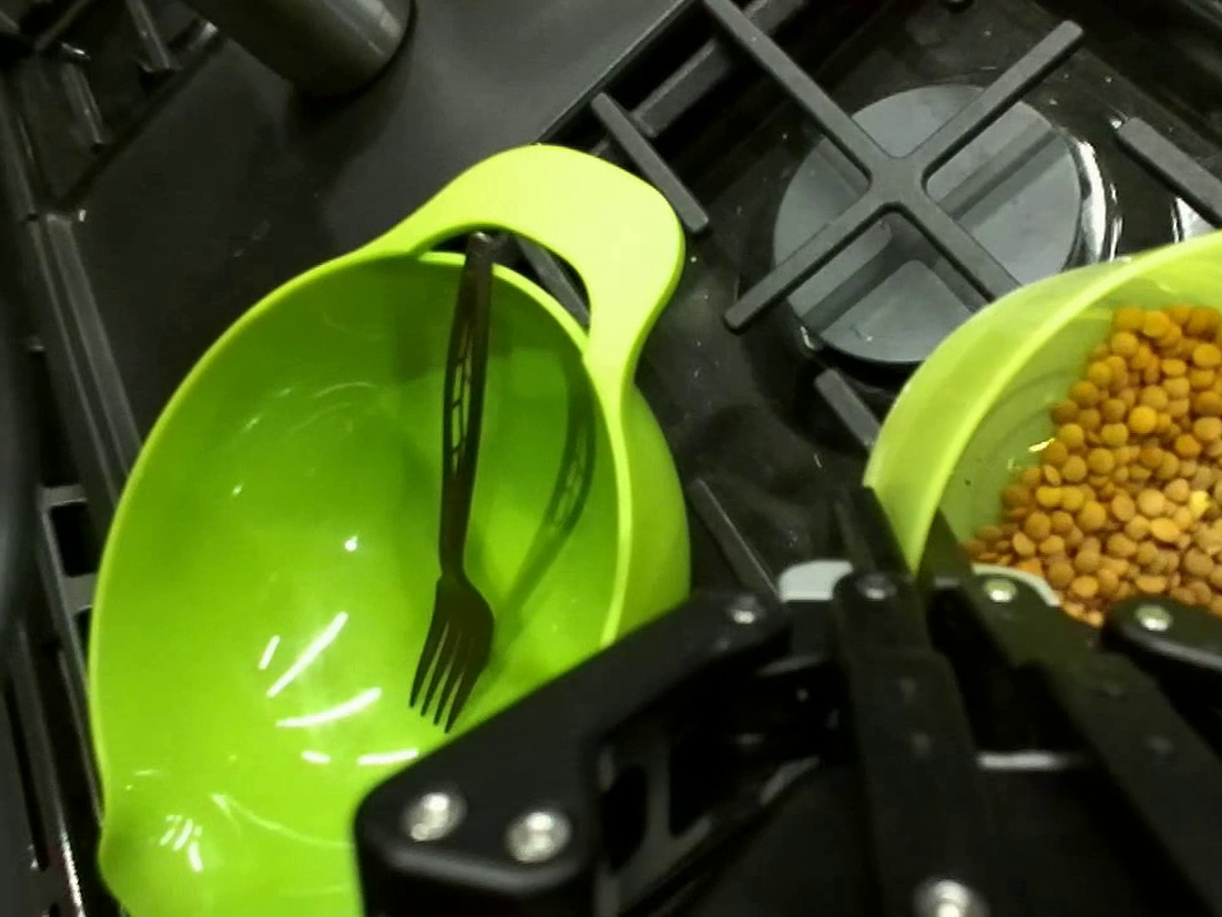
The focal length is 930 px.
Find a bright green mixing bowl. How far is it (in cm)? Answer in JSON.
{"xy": [271, 562], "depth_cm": 29.8}
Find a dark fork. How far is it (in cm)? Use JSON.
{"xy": [452, 660], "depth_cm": 31.1}
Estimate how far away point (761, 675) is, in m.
0.117
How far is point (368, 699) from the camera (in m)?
0.295
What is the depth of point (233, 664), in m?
0.285
